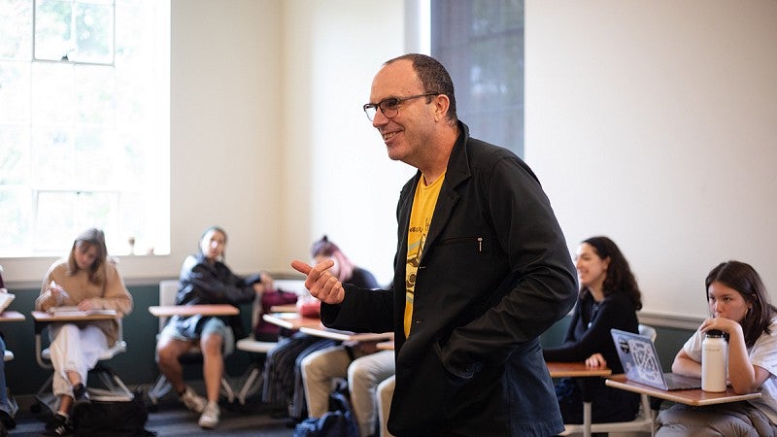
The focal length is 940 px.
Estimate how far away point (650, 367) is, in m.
3.654
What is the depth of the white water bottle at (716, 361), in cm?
339.8
